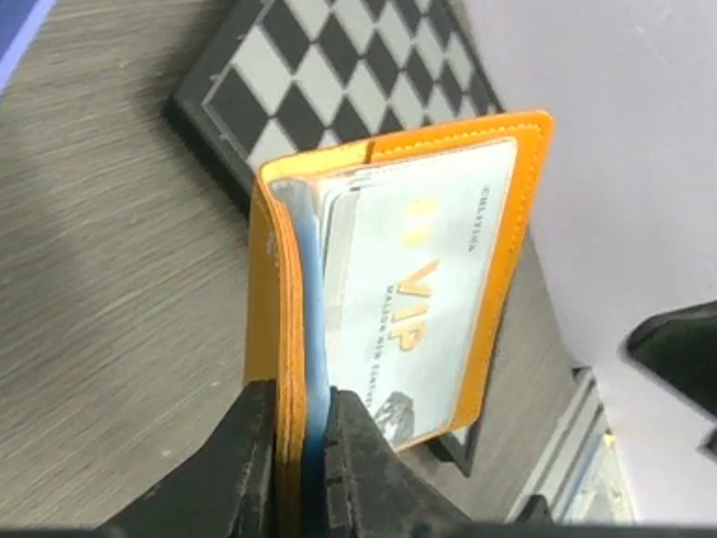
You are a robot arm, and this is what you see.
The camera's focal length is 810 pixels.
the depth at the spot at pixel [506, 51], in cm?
The depth is 74.6 centimeters.
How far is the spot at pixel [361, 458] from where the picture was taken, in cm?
Somewhere near 10.3 centimeters.
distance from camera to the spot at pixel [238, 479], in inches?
I'd say 3.7 inches.
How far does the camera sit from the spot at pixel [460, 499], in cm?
Estimated at 55.8 centimeters.
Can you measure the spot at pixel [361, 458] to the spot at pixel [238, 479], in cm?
Looks like 1.7 centimeters.
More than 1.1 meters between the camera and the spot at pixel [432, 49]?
no
